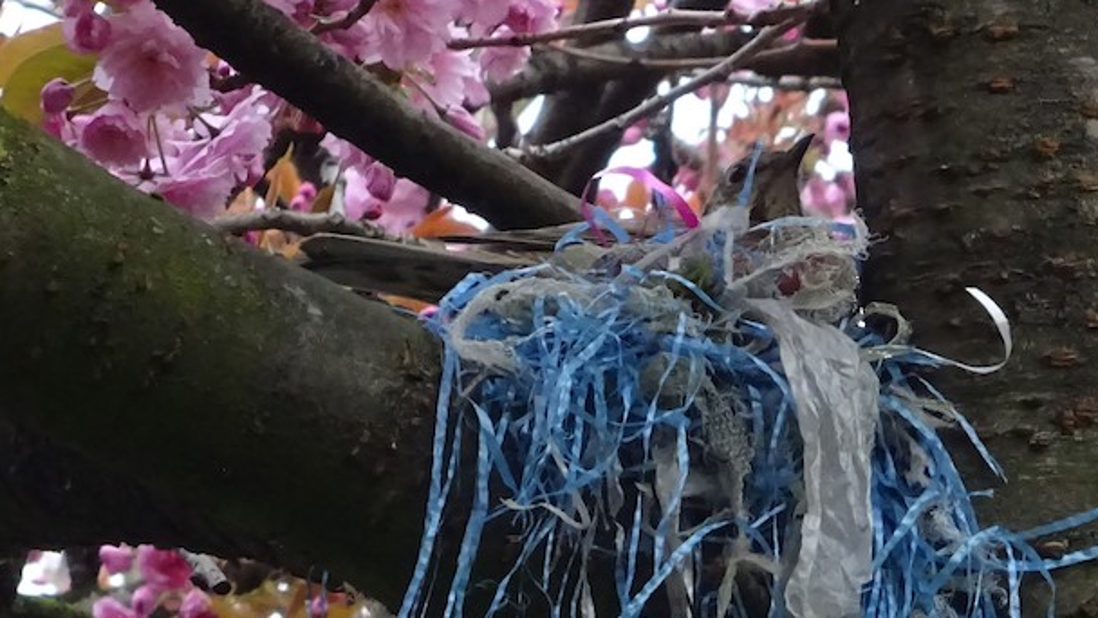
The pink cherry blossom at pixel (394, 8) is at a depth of 100.5 centimeters.
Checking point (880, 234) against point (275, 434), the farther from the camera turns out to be point (880, 234).
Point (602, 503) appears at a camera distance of 70.6 centimeters.
